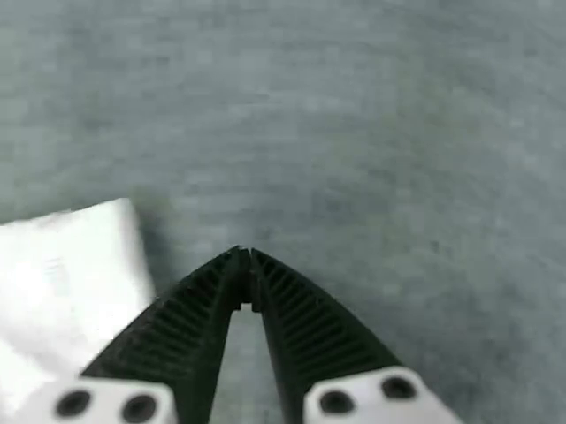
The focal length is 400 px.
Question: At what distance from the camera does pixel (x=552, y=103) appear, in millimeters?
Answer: 172

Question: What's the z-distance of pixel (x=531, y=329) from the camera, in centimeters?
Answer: 16.4

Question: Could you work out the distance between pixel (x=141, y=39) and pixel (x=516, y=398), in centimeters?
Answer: 20.3

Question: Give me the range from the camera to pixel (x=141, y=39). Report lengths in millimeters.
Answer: 152

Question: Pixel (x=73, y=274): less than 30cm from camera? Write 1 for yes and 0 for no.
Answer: 1

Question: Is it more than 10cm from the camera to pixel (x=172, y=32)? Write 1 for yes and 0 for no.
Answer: 1

